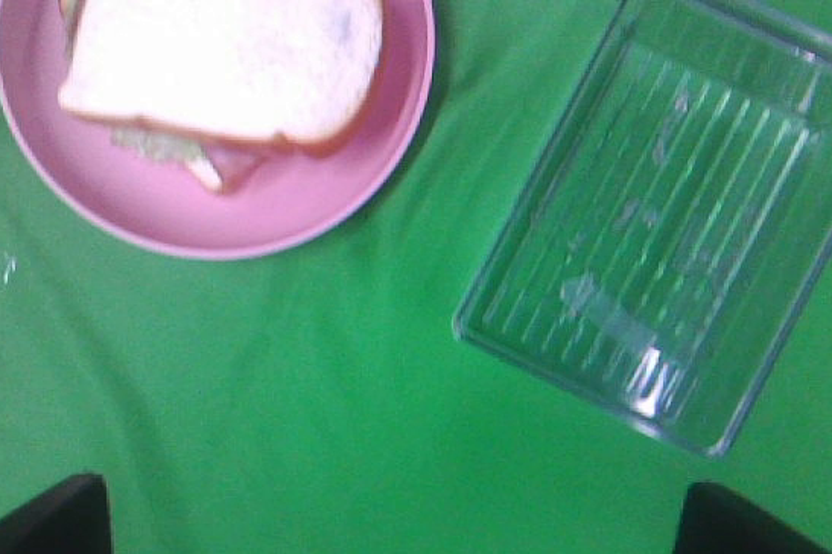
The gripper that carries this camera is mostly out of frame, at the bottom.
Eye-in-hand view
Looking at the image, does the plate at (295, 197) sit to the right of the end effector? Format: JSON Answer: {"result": false}
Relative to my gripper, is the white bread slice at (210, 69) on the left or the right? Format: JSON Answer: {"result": "left"}
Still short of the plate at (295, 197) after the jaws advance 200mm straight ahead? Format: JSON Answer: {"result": true}
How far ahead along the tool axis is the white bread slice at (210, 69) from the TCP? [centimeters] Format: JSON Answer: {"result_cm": 26.4}
